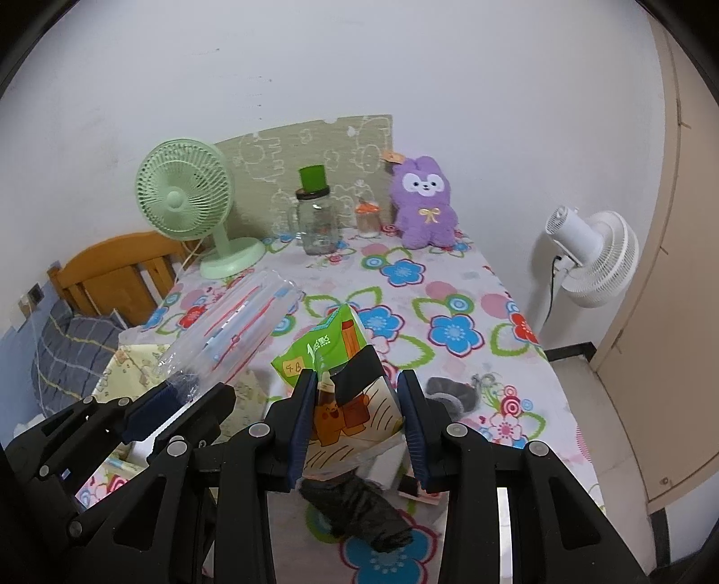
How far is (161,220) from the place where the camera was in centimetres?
42.6

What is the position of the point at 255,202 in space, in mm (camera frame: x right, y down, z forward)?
(-261, -272, 644)

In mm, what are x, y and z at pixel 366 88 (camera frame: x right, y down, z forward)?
(22, -491, 475)

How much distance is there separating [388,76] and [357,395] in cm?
65.5

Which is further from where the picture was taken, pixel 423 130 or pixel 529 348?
pixel 423 130

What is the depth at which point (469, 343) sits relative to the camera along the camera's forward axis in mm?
355

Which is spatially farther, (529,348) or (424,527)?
(529,348)

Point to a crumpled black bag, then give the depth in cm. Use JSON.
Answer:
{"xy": [359, 507], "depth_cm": 18.9}

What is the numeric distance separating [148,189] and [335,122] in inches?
16.77

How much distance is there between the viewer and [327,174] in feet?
1.998

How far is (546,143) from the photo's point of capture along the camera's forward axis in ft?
1.703

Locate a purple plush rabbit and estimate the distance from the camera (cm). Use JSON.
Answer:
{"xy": [424, 208], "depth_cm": 53.6}

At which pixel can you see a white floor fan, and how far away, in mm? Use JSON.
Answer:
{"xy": [592, 258], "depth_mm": 512}

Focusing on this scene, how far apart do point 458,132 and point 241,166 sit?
53.5 cm

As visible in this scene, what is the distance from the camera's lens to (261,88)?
0.459 meters

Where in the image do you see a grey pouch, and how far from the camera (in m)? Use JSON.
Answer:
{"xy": [449, 390], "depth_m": 0.263}

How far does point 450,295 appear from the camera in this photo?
0.441 m

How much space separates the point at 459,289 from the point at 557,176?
54.5 cm

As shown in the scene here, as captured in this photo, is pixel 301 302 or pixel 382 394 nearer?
pixel 382 394

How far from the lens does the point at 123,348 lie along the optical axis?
0.263 m

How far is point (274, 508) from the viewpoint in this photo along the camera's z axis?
211 mm
